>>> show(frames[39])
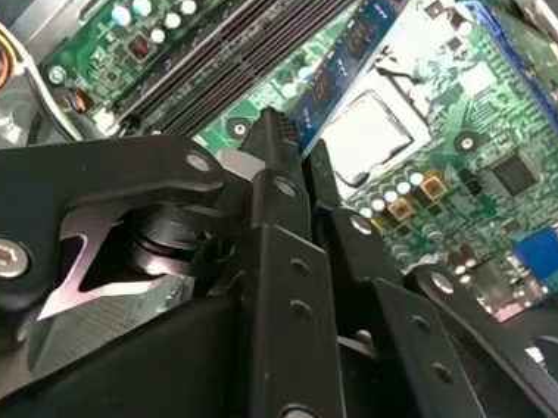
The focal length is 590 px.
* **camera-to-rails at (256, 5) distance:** 234 mm
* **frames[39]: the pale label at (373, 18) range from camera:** 152 mm
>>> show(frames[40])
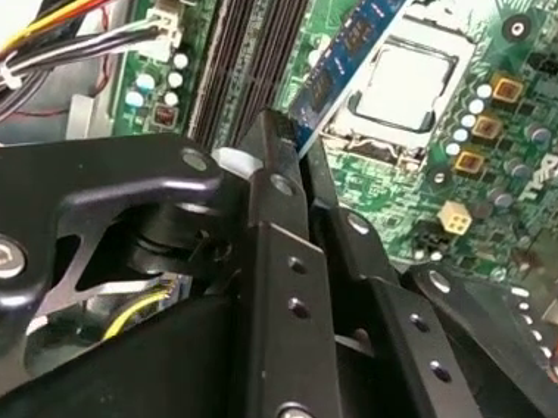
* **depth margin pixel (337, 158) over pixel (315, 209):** 143 mm
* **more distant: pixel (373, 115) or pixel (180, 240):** pixel (373, 115)
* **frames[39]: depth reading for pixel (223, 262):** 113 mm
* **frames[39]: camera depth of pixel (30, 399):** 62 mm
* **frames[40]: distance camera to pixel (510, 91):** 257 mm
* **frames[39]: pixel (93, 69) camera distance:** 252 mm
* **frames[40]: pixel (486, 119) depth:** 262 mm
